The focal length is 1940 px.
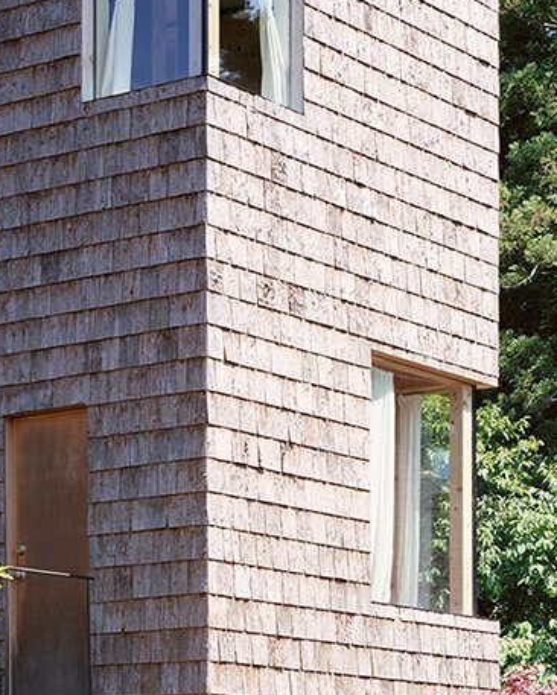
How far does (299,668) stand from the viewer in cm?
1221

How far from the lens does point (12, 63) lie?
42.6 feet

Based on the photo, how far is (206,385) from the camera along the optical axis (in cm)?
1162

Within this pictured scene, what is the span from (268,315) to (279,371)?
0.37m

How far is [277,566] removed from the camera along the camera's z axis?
12.1 metres

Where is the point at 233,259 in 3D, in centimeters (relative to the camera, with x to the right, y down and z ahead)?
(-28, -54, 1198)

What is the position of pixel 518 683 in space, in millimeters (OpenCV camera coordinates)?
(1386, 1946, 11252)

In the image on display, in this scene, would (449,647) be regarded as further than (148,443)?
Yes

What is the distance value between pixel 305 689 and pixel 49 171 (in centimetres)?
373

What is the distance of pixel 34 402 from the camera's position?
41.1ft

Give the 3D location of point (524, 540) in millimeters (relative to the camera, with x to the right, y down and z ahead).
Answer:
(2535, 1996, 20117)

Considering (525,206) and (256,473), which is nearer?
(256,473)

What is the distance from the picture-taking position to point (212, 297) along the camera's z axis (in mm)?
11754

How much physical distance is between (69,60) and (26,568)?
10.8 feet

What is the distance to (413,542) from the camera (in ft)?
45.7

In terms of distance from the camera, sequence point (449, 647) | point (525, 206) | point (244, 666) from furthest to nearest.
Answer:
1. point (525, 206)
2. point (449, 647)
3. point (244, 666)

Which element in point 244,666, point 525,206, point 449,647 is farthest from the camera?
point 525,206

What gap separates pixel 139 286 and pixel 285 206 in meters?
1.15

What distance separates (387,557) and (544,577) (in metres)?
6.68

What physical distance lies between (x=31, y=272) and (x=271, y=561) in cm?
249

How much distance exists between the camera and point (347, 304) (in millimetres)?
13127

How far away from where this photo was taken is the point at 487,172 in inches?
592

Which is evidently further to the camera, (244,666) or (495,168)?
(495,168)
